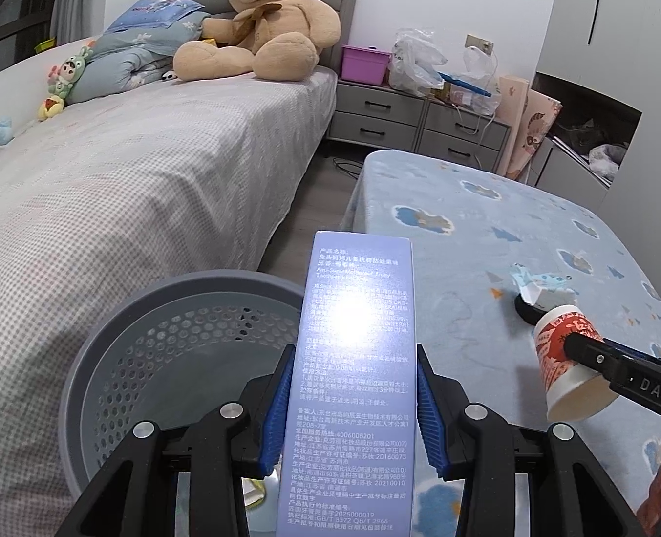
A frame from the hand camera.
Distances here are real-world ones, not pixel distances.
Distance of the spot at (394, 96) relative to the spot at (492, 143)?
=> 22.7 in
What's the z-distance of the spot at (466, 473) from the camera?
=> 2.3 in
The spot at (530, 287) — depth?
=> 9.8 in
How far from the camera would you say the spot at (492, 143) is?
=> 52.6 in
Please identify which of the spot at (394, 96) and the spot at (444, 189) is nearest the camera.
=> the spot at (444, 189)
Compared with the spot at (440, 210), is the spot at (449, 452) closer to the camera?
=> yes
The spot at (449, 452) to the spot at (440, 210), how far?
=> 16.1 in
